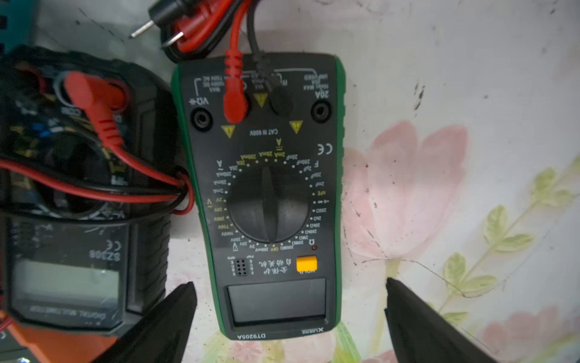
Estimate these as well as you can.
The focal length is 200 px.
In gripper coordinates, the offset from the fingertips to the green multimeter at pixel (x=267, y=201) is 11 millimeters left, 31 millimeters up and 26 millimeters forward.
